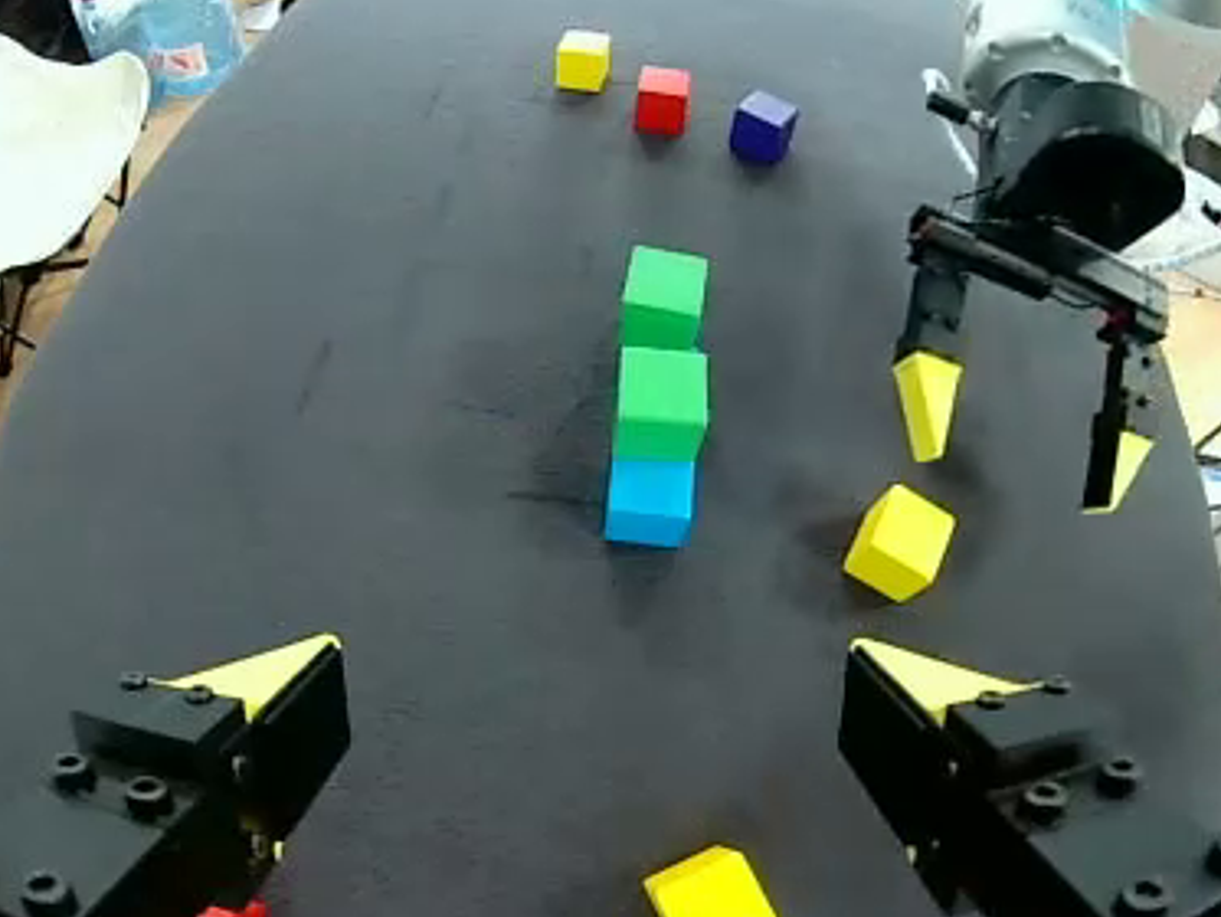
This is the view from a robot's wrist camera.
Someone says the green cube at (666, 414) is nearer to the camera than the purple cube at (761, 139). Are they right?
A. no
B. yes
B.

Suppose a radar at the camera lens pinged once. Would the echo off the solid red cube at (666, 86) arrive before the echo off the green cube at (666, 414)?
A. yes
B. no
B.

